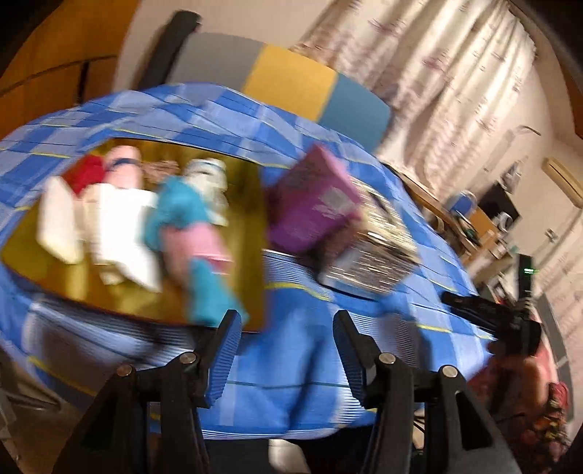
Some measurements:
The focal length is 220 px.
The gold rectangular tray at [244, 233] has a depth from the camera of 28 centimetres.
Comparing the point at [132, 342] with the ornate silver tissue box at [375, 256], the object at greater depth is the ornate silver tissue box at [375, 256].
The z-distance from the camera to the purple cardboard box at [313, 204] is 24 centimetres.
Of the point at [278, 200] and the blue-checked tablecloth table at [302, 349], the shallower in depth is the blue-checked tablecloth table at [302, 349].
A string stretched from the ornate silver tissue box at [375, 256] to the white folded cloth at [120, 226] would measure 27 centimetres.
The 3D distance between the blue-checked tablecloth table at [302, 349] and the teal plush toy at [180, 208] comes to 17 centimetres.
The distance between the lens and the point at [378, 173] is 71 centimetres.
Checking the white folded cloth at [120, 226] against the point at [219, 353], the one with less depth is the point at [219, 353].
